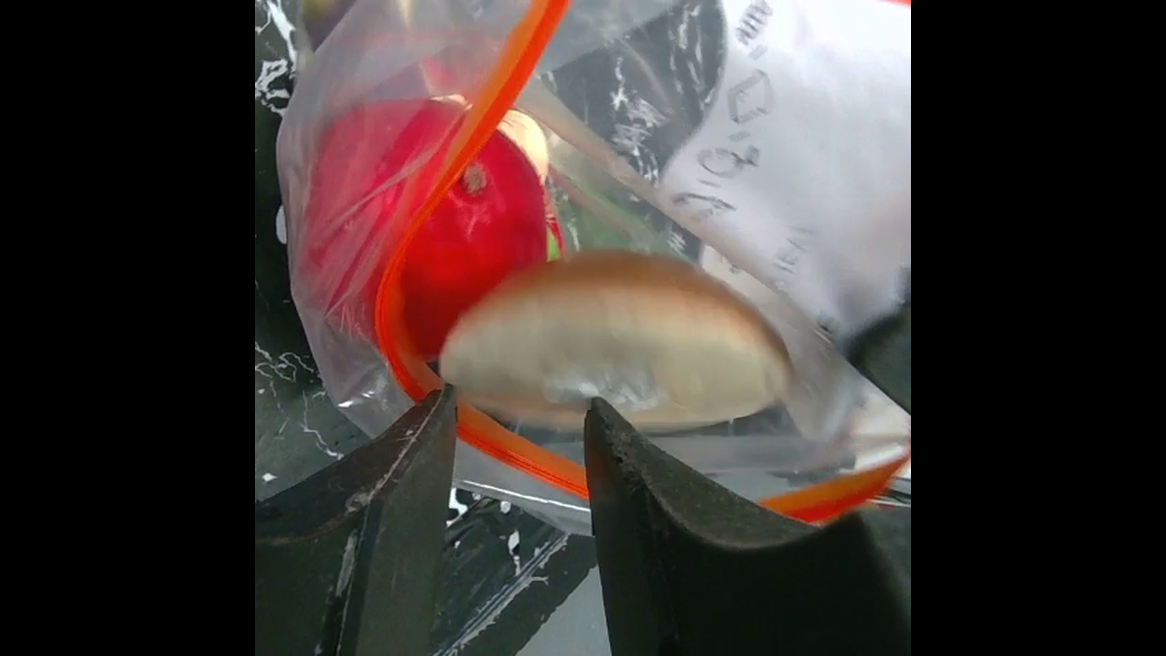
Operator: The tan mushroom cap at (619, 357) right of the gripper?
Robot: yes
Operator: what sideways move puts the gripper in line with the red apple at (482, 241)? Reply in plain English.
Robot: Measured left/right from the fingertips, the red apple at (482, 241) sits 9 mm left.
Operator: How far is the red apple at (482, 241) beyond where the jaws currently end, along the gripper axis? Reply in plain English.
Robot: Projected onto the approach axis, the distance from the fingertips to the red apple at (482, 241) comes to 31 mm.
